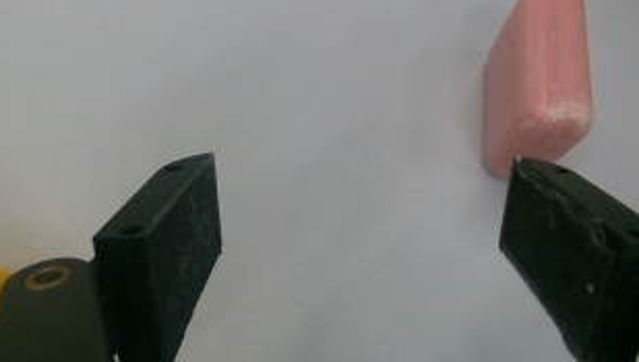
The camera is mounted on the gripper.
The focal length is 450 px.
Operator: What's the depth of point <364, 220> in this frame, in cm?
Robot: 21.1
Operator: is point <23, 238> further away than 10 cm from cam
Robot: Yes.
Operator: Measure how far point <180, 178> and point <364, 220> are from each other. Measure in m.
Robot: 0.130
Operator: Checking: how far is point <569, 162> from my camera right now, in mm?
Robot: 223
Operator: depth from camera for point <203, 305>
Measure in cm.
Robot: 19.6
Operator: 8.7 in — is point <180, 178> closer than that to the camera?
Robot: Yes.
